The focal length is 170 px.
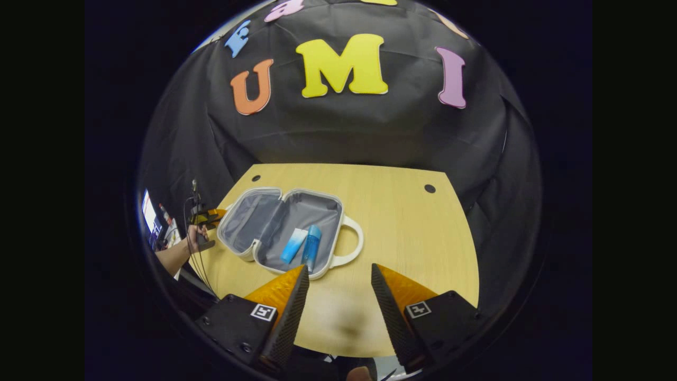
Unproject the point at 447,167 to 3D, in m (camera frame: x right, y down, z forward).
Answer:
(0.567, -0.227, 0.733)

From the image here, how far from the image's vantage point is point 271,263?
1.399 ft

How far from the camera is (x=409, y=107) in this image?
0.56 m

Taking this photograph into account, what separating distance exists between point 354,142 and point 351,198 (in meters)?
0.32

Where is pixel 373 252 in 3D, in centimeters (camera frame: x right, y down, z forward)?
(10.8, 14.6, 47.3)

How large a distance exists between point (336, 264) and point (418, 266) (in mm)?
229

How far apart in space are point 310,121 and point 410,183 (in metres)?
0.54

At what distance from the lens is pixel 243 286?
1.328 ft

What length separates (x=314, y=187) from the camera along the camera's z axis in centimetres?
71.5

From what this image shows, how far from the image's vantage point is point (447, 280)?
1.207 feet

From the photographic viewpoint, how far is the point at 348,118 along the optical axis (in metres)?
0.67

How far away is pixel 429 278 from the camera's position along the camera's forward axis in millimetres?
387

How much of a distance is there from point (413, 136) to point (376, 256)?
0.60 metres

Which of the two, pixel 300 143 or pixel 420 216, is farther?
pixel 300 143

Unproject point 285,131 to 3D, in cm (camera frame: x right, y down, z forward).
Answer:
(-24.7, -41.8, 75.3)

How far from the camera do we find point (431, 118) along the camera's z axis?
0.57 metres

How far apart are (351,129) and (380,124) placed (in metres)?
0.13

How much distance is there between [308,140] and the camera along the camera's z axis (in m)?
0.78

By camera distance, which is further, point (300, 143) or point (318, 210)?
point (300, 143)

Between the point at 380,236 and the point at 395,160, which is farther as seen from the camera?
the point at 395,160

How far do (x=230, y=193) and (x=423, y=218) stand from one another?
2.765 feet
